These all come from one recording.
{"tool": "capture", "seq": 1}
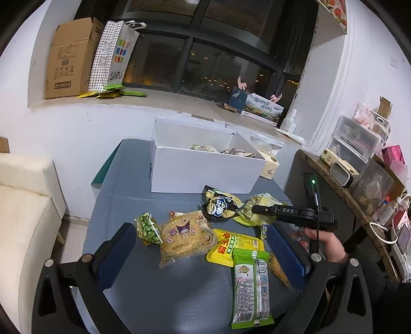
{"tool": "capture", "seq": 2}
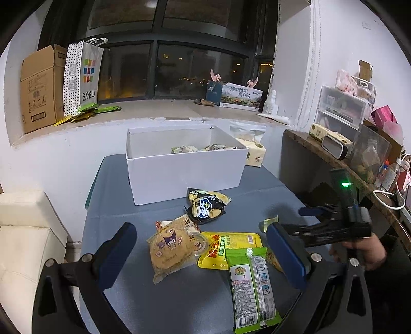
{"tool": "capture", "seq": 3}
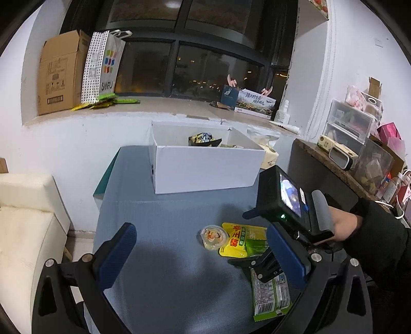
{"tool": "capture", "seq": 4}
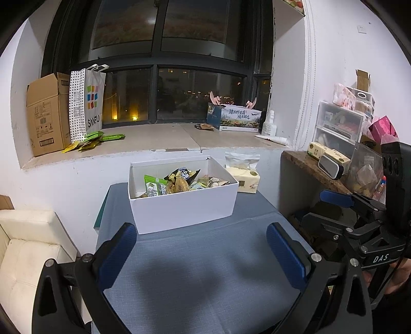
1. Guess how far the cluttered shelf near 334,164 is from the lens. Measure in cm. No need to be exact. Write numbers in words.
Fifty centimetres.
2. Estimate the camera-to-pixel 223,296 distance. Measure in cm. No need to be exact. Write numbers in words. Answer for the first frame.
Twenty centimetres.
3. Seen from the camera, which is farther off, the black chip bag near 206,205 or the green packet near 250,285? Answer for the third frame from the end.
The black chip bag.
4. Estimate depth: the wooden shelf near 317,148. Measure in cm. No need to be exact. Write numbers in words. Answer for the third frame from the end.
Fifty-five centimetres.
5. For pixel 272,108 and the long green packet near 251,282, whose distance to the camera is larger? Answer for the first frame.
Pixel 272,108.
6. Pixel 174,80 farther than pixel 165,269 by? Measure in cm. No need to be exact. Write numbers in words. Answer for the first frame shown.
Sixty-six centimetres.
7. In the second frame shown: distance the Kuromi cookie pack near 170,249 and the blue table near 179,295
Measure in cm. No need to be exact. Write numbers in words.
Eight centimetres.
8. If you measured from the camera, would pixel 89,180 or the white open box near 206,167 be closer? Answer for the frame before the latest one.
The white open box near 206,167.
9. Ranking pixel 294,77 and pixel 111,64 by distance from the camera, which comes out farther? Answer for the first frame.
Pixel 294,77.
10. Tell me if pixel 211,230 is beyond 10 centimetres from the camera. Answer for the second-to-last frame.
Yes.
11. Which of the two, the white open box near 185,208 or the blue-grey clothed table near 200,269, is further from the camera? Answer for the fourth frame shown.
The white open box.
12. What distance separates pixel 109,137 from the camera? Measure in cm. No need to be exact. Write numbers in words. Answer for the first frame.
Fifty centimetres.
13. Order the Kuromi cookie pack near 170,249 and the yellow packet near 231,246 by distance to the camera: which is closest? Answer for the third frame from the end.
The Kuromi cookie pack.
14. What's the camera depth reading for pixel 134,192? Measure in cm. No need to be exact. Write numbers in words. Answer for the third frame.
Thirty-four centimetres.
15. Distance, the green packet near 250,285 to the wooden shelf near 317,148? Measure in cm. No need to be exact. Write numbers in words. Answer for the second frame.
Sixty-three centimetres.
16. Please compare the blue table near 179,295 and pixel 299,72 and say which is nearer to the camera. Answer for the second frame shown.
The blue table near 179,295.
